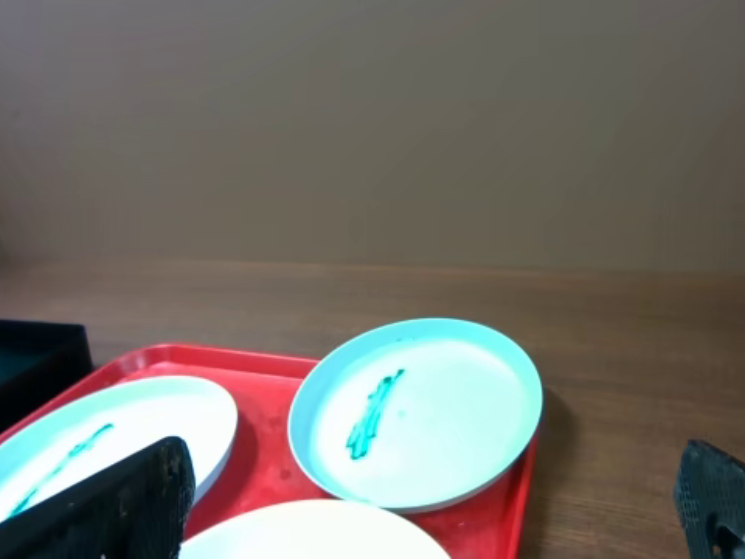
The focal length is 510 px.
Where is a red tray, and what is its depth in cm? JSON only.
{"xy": [475, 528], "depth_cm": 29.7}
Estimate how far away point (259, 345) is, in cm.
52.1
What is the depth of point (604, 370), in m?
0.430
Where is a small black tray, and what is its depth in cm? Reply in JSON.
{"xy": [24, 343], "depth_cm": 53.0}
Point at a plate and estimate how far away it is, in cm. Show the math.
Position in the image: (416, 406)
Endpoints: (289, 415), (539, 415)
Apparent span = 539 - 289 = 250 px
Real span: about 18.0 cm
Distance from the camera = focal length * real span / apparent span = 510 * 18.0 / 250 = 36.7 cm
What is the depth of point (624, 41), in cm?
51.0
